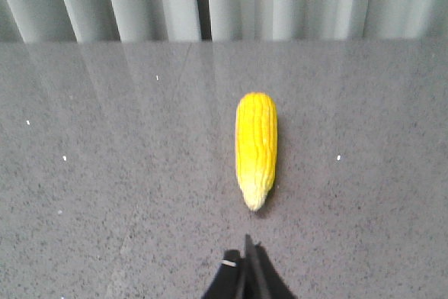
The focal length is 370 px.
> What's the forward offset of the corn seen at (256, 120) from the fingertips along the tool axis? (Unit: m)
~0.330 meters
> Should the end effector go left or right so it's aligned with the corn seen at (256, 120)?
Right
